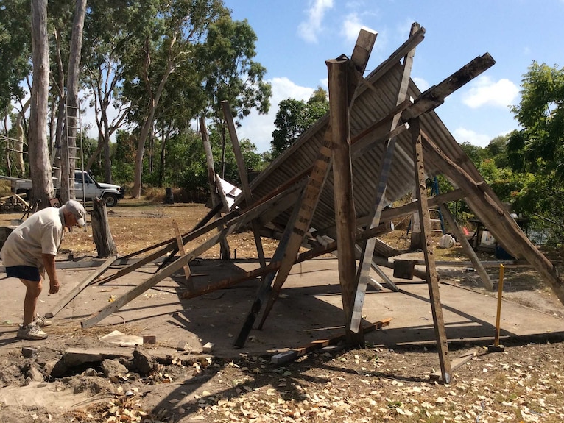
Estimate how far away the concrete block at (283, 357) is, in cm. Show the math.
Opposite edges: (270, 361), (297, 354)
True size ≈ 26.3 cm
Size in the image = √((297 - 270)² + (361 - 354)²) = 28 px
Focal length ≈ 510 px
Distance = focal length · true size / size in the image = 510 · 26.3 / 28 = 479.0 cm
